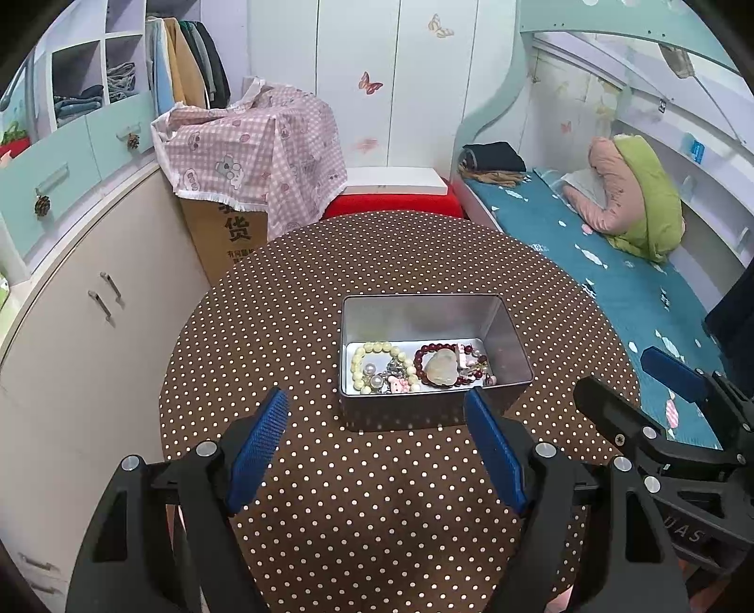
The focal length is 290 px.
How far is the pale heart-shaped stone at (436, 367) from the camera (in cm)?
28.1
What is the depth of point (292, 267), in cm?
38.5
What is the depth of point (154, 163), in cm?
69.3
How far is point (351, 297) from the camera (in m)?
0.248
